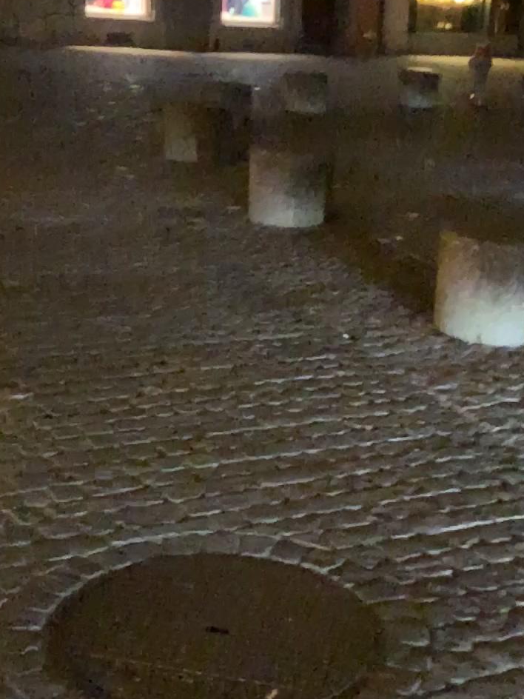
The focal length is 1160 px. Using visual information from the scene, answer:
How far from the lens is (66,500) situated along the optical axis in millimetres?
3144

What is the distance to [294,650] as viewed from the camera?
2.47m

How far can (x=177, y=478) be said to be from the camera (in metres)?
3.32

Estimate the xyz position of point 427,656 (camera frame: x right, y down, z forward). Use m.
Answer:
(0.36, 0.67, 2.48)

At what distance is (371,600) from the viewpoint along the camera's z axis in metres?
2.69

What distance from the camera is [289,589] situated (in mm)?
2716

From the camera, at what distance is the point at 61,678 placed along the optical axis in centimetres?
236

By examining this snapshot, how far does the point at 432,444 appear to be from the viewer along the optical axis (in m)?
3.66

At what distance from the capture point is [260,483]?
330 centimetres

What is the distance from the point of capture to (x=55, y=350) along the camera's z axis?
435 cm
